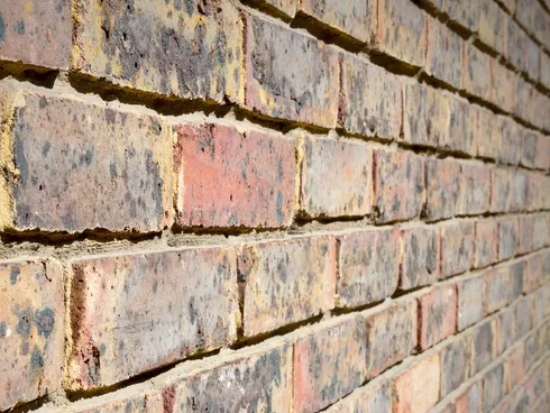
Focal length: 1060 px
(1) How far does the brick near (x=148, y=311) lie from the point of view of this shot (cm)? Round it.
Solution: 71 cm
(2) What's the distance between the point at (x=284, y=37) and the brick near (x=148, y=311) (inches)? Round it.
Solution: 11 in
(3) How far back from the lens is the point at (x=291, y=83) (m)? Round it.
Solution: 0.85 m
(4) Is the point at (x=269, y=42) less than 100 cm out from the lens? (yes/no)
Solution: Yes
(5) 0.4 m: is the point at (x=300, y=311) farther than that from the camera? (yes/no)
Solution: Yes
